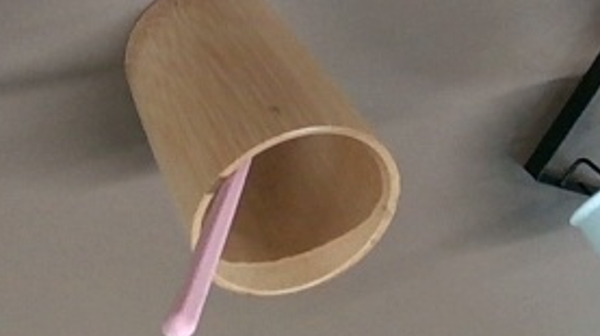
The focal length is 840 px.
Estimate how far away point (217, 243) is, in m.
0.244
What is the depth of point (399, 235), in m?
0.527
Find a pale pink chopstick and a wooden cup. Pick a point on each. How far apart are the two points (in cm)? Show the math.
Pale pink chopstick: at (178, 328), depth ~ 21.4 cm
Wooden cup: at (226, 85), depth ~ 31.9 cm
Difference across the image ~ 6.1 cm
Depth difference = 31.9 - 21.4 = 10.5 cm
Total distance = sqrt(difference across the image**2 + depth difference**2) = sqrt(6.1**2 + 10.5**2) = 12.1 cm
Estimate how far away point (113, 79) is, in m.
0.401
